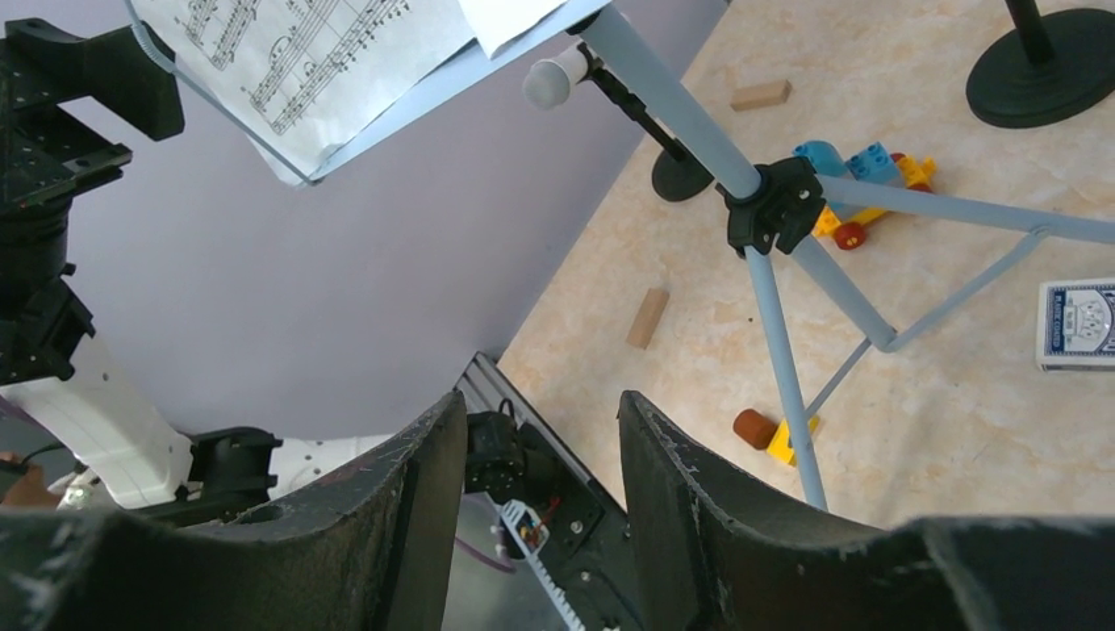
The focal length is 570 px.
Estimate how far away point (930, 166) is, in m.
0.517
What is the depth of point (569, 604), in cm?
61.3
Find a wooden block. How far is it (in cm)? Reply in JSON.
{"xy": [652, 308], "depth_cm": 70.6}
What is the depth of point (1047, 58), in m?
0.480
